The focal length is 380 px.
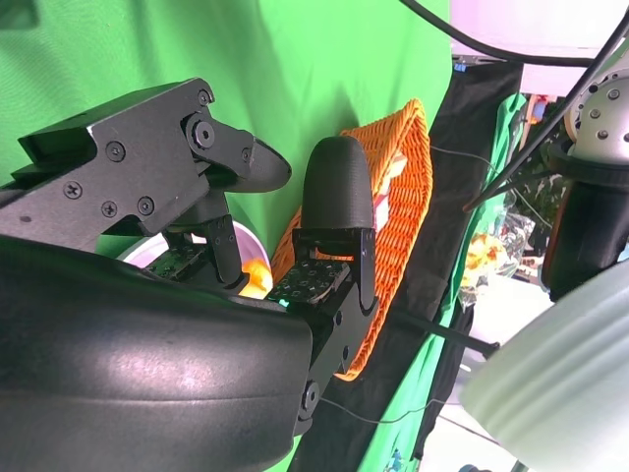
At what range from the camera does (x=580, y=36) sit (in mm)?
1997

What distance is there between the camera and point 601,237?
0.235 m

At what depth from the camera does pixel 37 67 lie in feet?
0.569

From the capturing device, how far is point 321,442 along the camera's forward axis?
765 millimetres

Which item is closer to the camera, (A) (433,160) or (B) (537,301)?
(A) (433,160)

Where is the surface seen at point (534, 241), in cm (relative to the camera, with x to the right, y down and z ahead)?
(61.0, 1.7, 107.8)

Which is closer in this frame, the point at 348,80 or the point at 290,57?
the point at 290,57

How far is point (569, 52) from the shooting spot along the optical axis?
6.845ft

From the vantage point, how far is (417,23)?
53.9cm

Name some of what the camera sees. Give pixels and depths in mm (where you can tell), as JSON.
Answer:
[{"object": "bowl", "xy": [157, 251]}, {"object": "basket", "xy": [413, 197], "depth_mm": 519}]

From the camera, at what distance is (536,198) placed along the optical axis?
3640 mm

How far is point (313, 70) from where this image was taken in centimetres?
35.9

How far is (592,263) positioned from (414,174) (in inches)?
11.24

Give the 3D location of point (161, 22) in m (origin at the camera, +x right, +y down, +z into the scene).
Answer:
(-0.092, -0.124, 0.220)

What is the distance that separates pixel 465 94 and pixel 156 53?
3.323 feet

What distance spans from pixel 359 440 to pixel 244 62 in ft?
2.432

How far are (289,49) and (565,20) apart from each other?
230.8cm

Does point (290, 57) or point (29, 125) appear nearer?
point (29, 125)
